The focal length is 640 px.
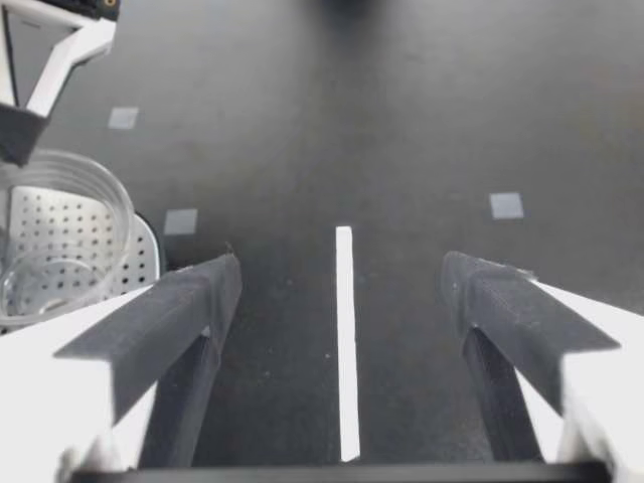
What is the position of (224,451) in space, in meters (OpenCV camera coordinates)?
(-0.063, 0.115, 0.345)

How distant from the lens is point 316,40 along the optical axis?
50.8 centimetres

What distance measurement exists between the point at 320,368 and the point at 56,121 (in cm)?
27.8

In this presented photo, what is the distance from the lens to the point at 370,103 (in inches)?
18.55

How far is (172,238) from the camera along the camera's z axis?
0.417 metres

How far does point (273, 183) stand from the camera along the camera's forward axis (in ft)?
1.432

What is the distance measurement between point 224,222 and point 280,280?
5.8cm

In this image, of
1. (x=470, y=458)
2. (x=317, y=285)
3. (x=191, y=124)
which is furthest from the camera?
(x=191, y=124)

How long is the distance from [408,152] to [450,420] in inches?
7.34

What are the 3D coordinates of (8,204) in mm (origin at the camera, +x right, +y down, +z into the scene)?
(-209, -21, 401)

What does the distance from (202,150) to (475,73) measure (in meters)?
0.210

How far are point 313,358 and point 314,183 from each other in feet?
0.409

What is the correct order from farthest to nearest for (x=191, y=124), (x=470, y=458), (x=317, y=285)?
(x=191, y=124)
(x=317, y=285)
(x=470, y=458)

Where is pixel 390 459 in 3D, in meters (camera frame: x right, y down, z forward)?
(0.026, 0.117, 0.339)

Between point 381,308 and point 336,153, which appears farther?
point 336,153

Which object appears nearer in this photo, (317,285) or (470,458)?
(470,458)

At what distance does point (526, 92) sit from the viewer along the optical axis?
470 mm

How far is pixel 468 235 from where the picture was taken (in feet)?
1.341

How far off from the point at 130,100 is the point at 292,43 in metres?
0.132

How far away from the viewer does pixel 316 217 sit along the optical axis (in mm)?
421

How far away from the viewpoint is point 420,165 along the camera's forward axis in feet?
1.442

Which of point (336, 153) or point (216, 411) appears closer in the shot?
point (216, 411)

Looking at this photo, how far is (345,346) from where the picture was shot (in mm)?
374
